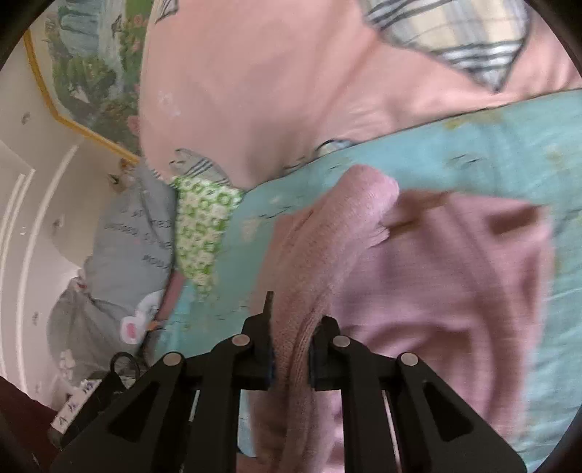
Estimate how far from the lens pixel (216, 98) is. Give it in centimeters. The camera is 25.7 centimeters from pixel (216, 98).
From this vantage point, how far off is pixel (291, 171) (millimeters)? About 398 millimeters from the camera.
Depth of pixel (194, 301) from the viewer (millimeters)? Pixel (194, 301) sits about 674 millimeters away.
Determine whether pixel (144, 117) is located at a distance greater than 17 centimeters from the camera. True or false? True
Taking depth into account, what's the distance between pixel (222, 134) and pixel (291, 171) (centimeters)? It comes to 14.3 centimeters.
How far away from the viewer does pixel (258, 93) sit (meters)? Maybe 0.239 meters.
